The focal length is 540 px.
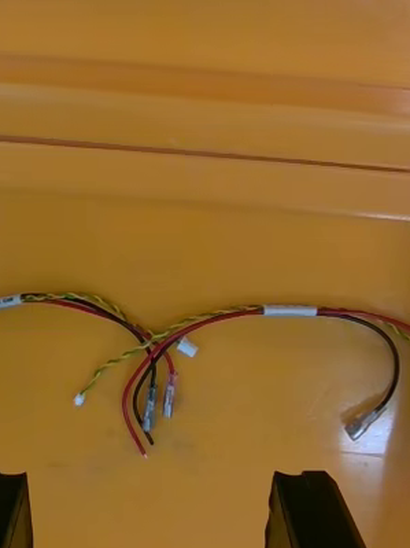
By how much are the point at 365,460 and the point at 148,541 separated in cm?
12.2

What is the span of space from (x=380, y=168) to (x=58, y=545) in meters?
0.26

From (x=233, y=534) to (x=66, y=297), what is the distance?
0.530 feet

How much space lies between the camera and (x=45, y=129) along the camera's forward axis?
15.0cm

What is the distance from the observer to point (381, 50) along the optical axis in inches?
8.15

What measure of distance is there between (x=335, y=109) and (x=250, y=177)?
0.104ft

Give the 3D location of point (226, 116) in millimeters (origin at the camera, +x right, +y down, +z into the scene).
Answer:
(6, -45, 151)

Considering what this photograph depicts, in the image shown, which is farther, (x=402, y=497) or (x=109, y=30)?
(x=402, y=497)

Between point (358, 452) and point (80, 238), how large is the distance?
0.570ft

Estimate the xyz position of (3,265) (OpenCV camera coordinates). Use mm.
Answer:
(-89, -4, 232)

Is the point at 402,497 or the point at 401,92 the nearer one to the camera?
the point at 401,92

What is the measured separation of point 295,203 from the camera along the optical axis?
163 millimetres

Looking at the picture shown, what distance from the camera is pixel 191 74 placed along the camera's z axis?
204mm

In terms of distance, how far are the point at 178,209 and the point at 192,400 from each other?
0.10 m

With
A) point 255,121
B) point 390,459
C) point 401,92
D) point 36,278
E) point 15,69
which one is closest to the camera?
point 255,121

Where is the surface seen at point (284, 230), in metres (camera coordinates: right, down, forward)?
(0.033, -0.019, 0.234)

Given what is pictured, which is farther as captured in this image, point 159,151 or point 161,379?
point 161,379

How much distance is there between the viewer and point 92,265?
0.768 feet

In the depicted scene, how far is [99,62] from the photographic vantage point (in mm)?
201

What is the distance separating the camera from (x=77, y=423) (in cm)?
26.8

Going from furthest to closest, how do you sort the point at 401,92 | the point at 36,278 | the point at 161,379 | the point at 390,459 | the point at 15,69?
the point at 390,459 > the point at 161,379 > the point at 36,278 > the point at 401,92 > the point at 15,69

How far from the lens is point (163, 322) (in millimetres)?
247

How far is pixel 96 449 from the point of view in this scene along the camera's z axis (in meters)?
0.28
